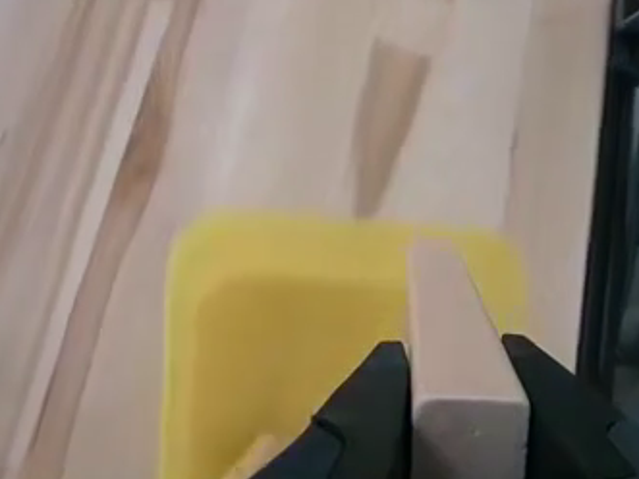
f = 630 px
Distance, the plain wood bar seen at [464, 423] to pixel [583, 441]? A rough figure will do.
14 mm
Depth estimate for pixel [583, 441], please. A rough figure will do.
66 mm
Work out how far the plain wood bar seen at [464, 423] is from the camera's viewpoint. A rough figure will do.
75 mm
